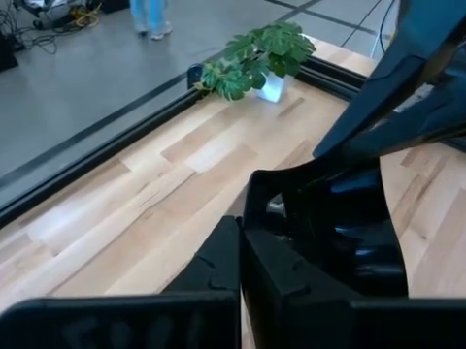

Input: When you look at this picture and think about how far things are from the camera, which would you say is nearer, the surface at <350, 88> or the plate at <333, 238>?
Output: plate at <333, 238>
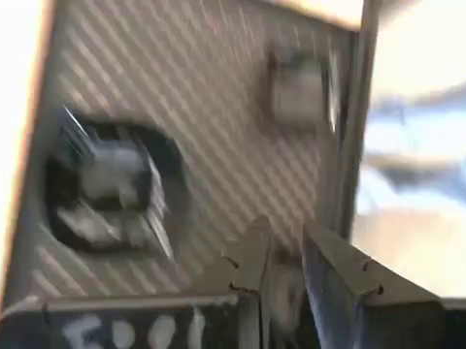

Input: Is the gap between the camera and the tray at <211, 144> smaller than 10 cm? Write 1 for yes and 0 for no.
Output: 0
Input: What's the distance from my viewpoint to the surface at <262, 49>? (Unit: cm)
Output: 25.2
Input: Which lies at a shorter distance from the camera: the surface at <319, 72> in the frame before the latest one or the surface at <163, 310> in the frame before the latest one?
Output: surface at <163, 310> in the frame before the latest one
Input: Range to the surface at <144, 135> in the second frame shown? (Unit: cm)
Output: 23.1
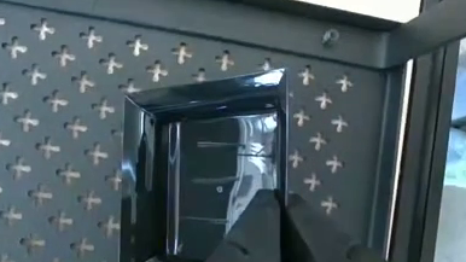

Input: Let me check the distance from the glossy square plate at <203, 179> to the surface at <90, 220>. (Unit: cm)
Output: 4.4
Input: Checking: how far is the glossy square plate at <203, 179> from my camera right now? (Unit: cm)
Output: 12.8
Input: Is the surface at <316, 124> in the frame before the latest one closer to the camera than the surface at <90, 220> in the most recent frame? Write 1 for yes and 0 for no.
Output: 0
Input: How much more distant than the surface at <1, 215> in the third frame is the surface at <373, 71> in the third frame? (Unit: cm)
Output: 2.3
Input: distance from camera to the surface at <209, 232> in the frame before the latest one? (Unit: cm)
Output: 24.3
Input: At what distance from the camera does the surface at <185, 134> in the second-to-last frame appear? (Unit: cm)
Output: 23.8
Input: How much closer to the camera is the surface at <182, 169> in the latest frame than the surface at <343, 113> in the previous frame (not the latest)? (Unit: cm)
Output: 14.1
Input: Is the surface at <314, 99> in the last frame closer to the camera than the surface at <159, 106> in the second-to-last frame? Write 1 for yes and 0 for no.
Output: 1
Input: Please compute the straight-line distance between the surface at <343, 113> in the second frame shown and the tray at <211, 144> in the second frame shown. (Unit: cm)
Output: 12.3
